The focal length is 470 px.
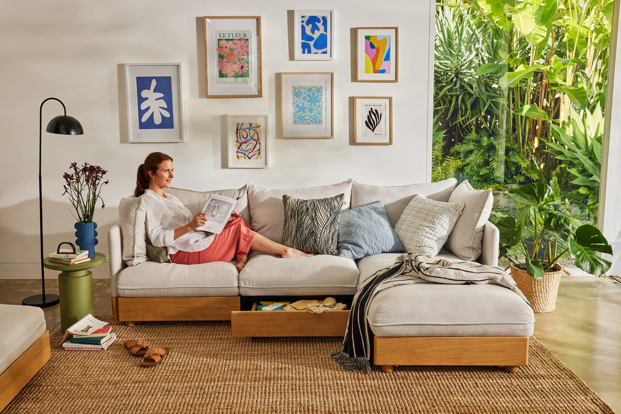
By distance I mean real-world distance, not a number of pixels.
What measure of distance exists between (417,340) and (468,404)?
1.21 feet

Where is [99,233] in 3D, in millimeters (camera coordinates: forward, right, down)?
(4023, -1803, 224)

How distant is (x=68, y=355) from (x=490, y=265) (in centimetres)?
251

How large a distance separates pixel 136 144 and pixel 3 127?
1.08m

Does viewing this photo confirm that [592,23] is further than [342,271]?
Yes

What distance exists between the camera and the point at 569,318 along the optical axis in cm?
312

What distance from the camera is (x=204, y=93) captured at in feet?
12.8

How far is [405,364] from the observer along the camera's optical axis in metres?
2.34

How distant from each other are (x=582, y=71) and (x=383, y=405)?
331 cm

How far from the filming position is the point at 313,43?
3830mm

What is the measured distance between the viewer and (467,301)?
2307 mm

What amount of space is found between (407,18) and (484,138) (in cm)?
121

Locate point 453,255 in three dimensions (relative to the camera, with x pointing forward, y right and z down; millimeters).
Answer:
(3152, 955, 327)

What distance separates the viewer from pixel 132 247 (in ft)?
9.77

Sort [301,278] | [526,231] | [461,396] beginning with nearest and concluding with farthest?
[461,396], [301,278], [526,231]

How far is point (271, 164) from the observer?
3982 mm

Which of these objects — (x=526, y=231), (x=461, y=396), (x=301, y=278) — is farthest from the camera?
(x=526, y=231)

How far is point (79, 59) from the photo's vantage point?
383cm

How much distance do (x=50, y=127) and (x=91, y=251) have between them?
0.87m

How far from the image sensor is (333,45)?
12.6ft

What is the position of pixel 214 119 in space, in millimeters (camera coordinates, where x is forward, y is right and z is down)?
(3924, -803, -727)

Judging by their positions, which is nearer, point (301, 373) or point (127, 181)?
point (301, 373)
